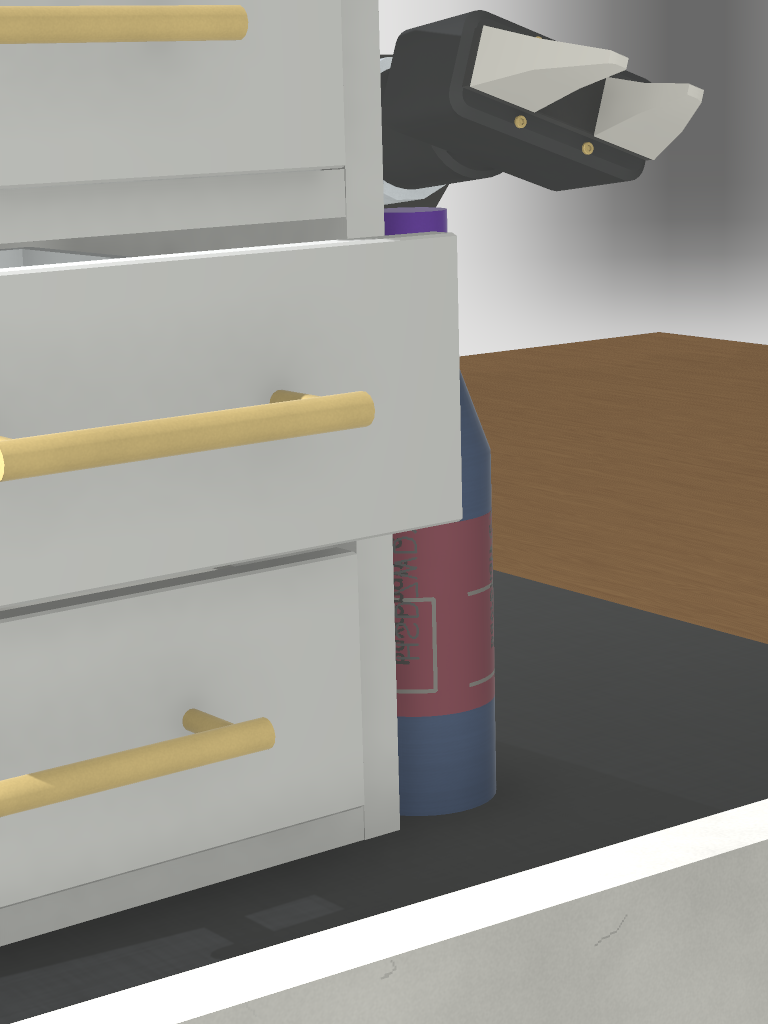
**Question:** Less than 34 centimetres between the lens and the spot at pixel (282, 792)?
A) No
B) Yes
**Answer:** A)

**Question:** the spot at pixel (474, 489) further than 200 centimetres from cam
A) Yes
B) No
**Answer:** B)

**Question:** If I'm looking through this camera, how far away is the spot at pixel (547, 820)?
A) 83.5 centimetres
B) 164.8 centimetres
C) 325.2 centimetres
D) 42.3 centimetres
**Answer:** A)

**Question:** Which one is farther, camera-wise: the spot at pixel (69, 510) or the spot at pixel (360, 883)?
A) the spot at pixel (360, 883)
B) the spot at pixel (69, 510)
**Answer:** A)

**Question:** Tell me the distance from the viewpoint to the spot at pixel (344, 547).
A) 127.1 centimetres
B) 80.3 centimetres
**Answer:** B)

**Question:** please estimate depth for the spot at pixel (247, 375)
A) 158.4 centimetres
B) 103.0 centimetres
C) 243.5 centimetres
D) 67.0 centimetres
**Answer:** D)

